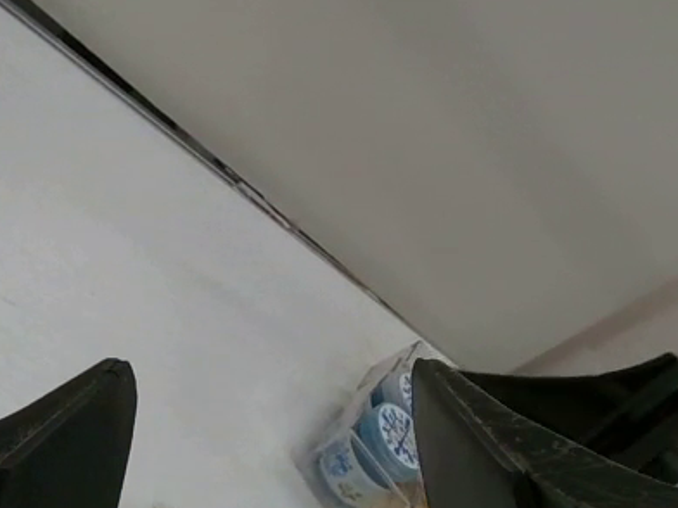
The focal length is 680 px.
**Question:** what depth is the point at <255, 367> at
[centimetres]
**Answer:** 56.5cm from the camera.

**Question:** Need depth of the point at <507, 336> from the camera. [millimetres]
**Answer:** About 991mm.

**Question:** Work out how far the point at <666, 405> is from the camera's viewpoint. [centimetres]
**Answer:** I'd say 34.5cm.

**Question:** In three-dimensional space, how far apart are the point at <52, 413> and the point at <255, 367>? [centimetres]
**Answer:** 46.8cm or so.

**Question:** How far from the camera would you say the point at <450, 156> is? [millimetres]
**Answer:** The camera is 769mm from the point at <450, 156>.

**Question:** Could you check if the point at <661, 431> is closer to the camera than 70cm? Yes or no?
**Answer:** yes

